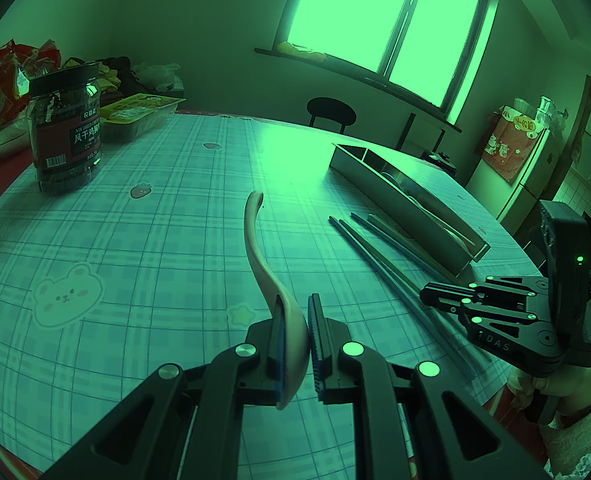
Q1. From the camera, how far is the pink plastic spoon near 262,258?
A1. 135 mm

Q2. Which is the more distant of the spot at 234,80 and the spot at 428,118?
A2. the spot at 428,118

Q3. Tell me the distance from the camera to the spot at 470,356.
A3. 173 mm

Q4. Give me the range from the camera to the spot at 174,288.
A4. 157 mm

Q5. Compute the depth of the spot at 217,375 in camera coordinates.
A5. 63 mm

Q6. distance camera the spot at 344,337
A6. 89 mm

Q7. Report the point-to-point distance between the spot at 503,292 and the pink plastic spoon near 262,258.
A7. 214 mm

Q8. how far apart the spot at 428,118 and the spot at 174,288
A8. 1815 mm

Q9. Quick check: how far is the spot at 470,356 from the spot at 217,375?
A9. 231 mm

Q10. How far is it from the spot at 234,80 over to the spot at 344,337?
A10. 1278 mm

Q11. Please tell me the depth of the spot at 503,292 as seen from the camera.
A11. 163 mm

